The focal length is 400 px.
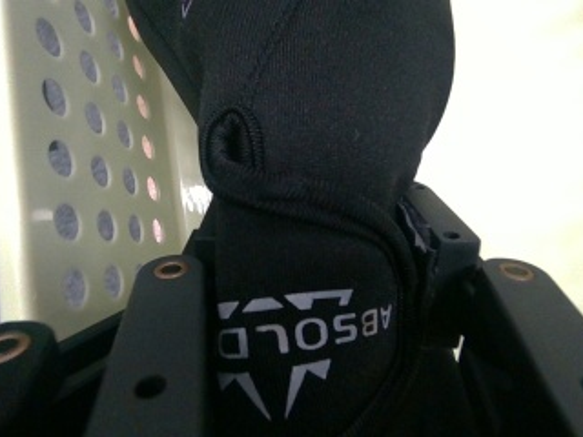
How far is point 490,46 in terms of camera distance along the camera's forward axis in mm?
149

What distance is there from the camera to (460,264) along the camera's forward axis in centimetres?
7.9

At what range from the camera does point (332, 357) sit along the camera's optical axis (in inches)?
2.85

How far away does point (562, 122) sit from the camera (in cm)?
14.6

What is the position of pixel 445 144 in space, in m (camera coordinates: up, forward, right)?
(0.028, 0.147, 0.057)

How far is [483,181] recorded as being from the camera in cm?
14.5

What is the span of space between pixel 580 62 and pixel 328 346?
0.499ft

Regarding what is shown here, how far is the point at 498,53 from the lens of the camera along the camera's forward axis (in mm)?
149

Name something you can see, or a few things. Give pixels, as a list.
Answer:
- black glove (319, 182)

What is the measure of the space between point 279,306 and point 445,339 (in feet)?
0.124

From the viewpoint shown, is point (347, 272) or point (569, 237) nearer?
point (347, 272)

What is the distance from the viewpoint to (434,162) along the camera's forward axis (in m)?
0.146

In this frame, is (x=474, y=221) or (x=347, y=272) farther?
(x=474, y=221)

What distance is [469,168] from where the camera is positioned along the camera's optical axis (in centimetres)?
14.5

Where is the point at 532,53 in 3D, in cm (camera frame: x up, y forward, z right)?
(6.3, 14.8, 9.2)

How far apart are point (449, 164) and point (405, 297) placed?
0.082 meters

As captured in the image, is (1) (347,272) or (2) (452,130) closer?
(1) (347,272)
